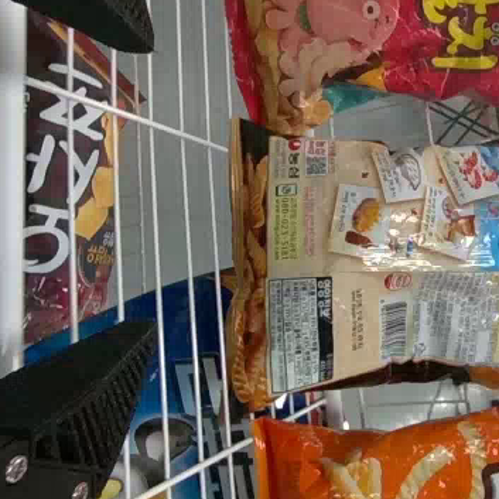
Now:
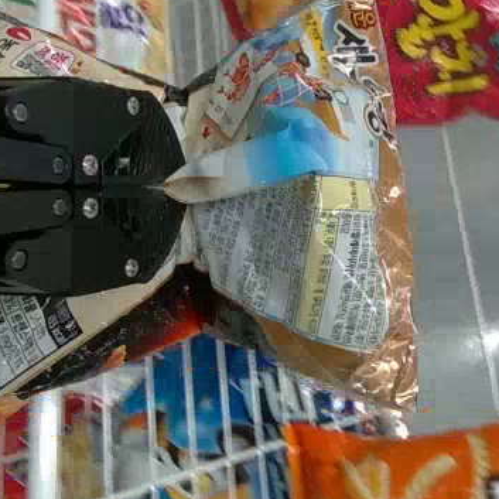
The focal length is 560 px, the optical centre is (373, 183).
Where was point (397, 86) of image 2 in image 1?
[407, 51]
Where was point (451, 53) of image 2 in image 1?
[467, 26]
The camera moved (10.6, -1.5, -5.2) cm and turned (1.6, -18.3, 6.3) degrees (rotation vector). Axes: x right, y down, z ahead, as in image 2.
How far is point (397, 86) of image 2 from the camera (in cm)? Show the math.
In image 1: (407, 51)
Lens distortion: small
With the camera's turn undone = (407, 51) rotated by (-1.6, 18.3, -6.3) degrees = (580, 45)
Shift in x = 580 - 397 = 183 px
Pixels from centre = 580 - 373 = 207 px
Depth = (focal length * move right - pixels from centre * move ahead) / shift = (560 * 10.6 - 207 * (-5.2)) / 183 = (5936 - (-1076.4)) / 183 = 7012.4 / 183 = 38.3 cm
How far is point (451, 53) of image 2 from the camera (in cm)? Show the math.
In image 1: (467, 26)
Lens distortion: small
With the camera's turn undone = (467, 26) rotated by (-1.6, 18.3, -6.3) degrees = (647, 6)
Shift in x = 647 - 451 = 196 px
Pixels from centre = 647 - 373 = 274 px
Depth = (focal length * move right - pixels from centre * move ahead) / shift = (560 * 10.6 - 274 * (-5.2)) / 196 = (5936 - (-1424.8)) / 196 = 7360.8 / 196 = 37.6 cm
